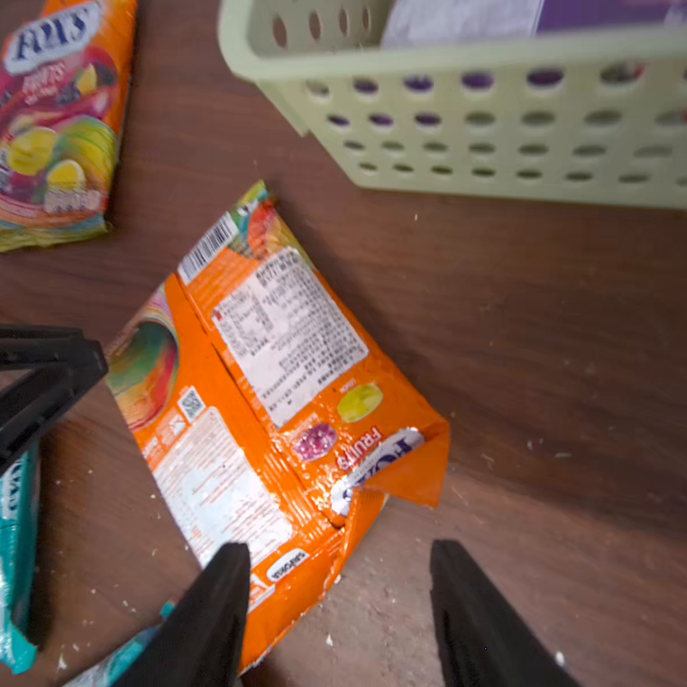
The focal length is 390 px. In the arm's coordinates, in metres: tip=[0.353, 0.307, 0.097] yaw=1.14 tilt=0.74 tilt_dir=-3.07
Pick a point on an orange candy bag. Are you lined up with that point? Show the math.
Orange candy bag: pixel (267, 381)
Going straight down, the gripper lands at: (387, 507)
Offset right in the image ≈ -0.052 m
Offset up in the image ≈ 0.049 m
Image right, in the arm's axes = (cos(yaw), sin(yaw)) = (cos(1.14), sin(1.14)) = (0.418, 0.909)
Image up, in the arm's axes = (-sin(yaw), cos(yaw)) = (-0.909, 0.418)
Move = offset right × image right + offset up × image up = -0.052 × (0.418, 0.909) + 0.049 × (-0.909, 0.418) = (-0.066, -0.027) m
Goal = tip + move = (0.353, 0.307) + (-0.066, -0.027) = (0.287, 0.280) m
Distance to move = √((-0.066)² + (-0.027)²) = 0.071 m
Lined up (within 0.02 m)? 0.071 ≥ 0.02, so no
